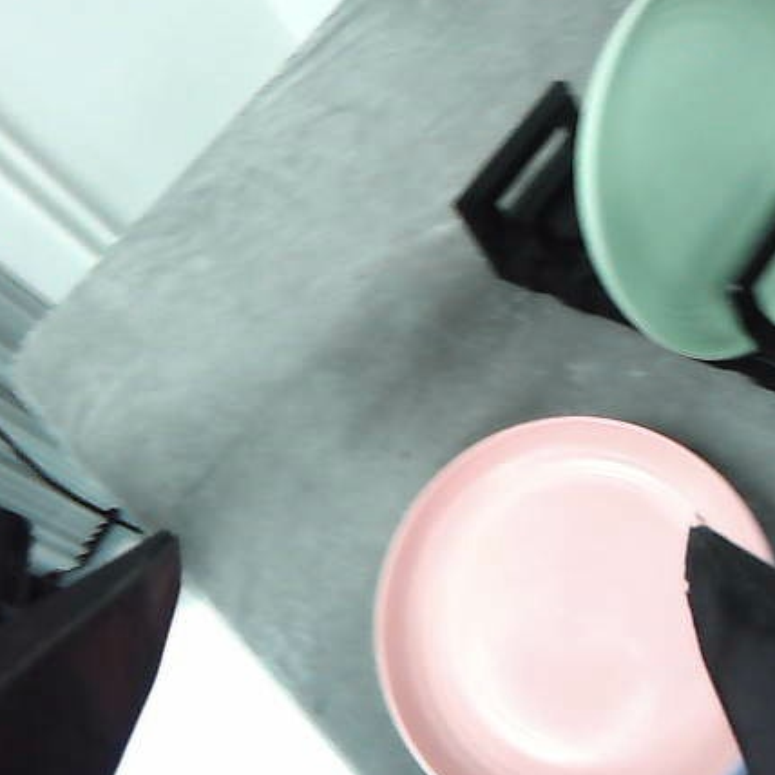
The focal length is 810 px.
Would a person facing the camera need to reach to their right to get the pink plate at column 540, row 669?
no
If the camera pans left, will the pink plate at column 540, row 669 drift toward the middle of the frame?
no
